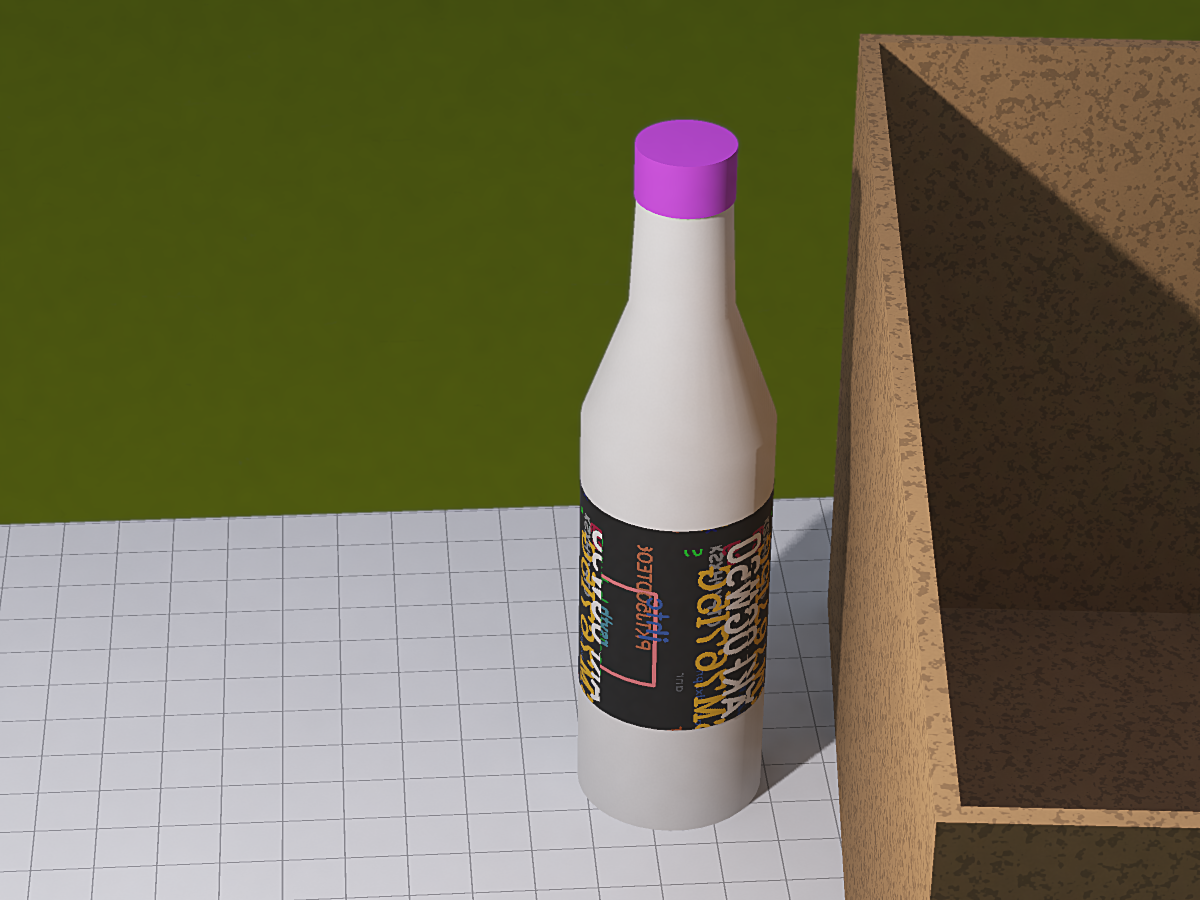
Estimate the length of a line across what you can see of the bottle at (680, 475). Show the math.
True size ≈ 5.9 cm
Edges: (580, 473), (773, 477)
Apparent size = √((773 - 580)² + (477 - 473)²) = 193 px
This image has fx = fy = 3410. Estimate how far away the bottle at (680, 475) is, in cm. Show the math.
Depth = focal length × true size / apparent size = 3410 × 5.9 / 193 = 104.2 cm
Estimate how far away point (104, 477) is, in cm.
283.3
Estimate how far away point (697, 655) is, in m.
1.056
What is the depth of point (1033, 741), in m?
1.129
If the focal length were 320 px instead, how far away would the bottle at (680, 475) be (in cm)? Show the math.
Depth = focal length × true size / apparent size = 320 × 5.9 / 193 = 9.8 cm
